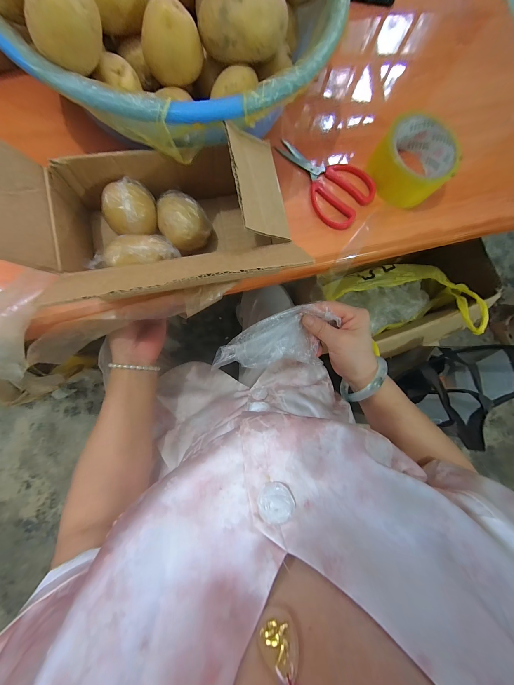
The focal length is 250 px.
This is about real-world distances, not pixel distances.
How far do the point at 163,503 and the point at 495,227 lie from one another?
55.1 centimetres

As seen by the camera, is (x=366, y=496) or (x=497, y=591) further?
(x=366, y=496)

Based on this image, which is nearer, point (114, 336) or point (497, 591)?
point (497, 591)

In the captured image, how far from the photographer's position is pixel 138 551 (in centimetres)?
17.5

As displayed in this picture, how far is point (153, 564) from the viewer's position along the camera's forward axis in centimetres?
17.3

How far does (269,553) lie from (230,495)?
4.9 centimetres

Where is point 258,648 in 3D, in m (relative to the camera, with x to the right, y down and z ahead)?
(0.001, 0.173, 0.141)

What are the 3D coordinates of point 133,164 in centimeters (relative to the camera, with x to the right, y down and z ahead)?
(-12.4, -17.9, 25.0)

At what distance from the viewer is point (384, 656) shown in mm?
130

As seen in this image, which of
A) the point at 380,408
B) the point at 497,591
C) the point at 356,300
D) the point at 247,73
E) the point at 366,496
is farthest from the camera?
the point at 356,300

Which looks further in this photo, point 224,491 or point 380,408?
point 380,408

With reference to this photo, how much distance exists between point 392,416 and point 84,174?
429 mm

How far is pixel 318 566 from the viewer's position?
167 millimetres

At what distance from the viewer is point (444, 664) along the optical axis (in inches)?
4.86

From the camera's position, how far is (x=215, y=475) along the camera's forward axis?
21.2 cm

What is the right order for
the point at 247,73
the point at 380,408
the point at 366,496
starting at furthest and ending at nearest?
the point at 380,408 → the point at 247,73 → the point at 366,496

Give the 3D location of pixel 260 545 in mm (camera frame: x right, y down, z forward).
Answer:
(2, 151, 185)

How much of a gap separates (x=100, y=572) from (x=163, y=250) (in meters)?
0.260

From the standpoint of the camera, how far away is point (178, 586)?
0.555 feet

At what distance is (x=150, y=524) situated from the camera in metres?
0.185

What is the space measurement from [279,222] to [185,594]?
297 mm

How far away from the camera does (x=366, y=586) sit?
15.3cm

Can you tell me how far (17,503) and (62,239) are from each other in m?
1.106
